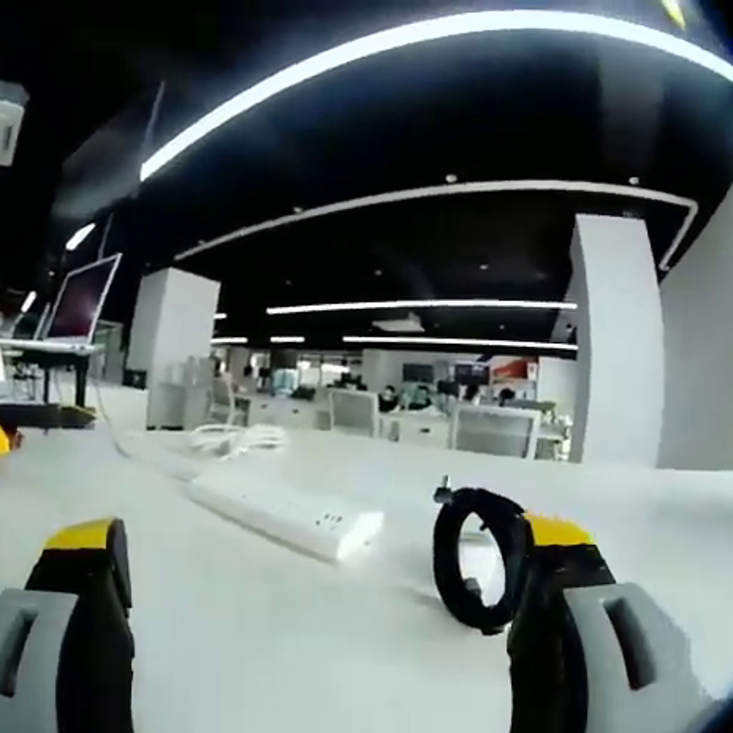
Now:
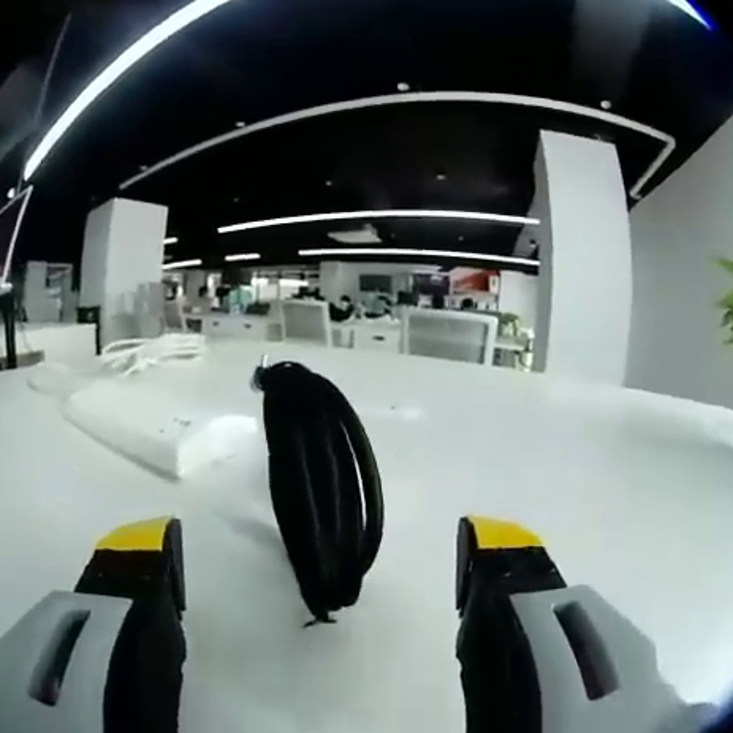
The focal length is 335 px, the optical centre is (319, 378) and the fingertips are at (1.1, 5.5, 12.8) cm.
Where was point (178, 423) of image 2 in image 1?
[330, 518]
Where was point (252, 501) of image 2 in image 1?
[400, 576]
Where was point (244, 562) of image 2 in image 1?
[403, 620]
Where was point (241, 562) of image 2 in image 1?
[400, 620]
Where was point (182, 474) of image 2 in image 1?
[340, 557]
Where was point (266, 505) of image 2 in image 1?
[421, 581]
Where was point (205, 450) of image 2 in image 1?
[354, 539]
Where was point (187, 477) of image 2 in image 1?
[343, 559]
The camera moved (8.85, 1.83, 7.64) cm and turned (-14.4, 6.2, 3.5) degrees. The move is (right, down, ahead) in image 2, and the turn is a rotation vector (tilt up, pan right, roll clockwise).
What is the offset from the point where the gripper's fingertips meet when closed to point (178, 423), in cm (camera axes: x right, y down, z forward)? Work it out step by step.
Match in image 1: (330, 518)
Lens distortion: too large to triangulate
Depth by eye ≈ 23.1 cm
Right of the camera ≈ -10.5 cm
Down from the camera ≈ 3.4 cm
Offset = (right, down, depth) - fingertips = (-10.5, 3.4, 23.1) - (1.1, 5.5, 12.8) = (-11.6, -2.1, 10.3) cm
If I closed now, would that point be between the fingertips? no
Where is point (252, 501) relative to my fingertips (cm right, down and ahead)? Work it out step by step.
Match in image 1: (400, 576)
Lens distortion: too large to triangulate
Depth by eye ≈ 20.1 cm
Right of the camera ≈ -4.3 cm
Down from the camera ≈ 7.9 cm
Offset = (right, down, depth) - fingertips = (-4.3, 7.9, 20.1) - (1.1, 5.5, 12.8) = (-5.4, 2.4, 7.3) cm
If I closed now, would that point be between the fingertips? no
